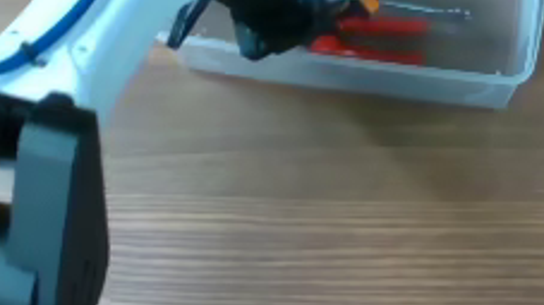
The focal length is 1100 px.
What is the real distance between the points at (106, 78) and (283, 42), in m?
0.26
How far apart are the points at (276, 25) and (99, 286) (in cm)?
30.2
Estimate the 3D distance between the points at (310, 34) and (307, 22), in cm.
0.9
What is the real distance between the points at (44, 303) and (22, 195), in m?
0.05
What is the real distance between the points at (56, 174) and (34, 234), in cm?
3.1
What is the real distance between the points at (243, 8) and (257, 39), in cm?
3.1
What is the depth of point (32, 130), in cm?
46.8
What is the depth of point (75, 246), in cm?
49.0
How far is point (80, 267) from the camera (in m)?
0.50
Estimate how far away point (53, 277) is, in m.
0.48
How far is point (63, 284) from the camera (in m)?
0.49
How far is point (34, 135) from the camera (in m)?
0.47
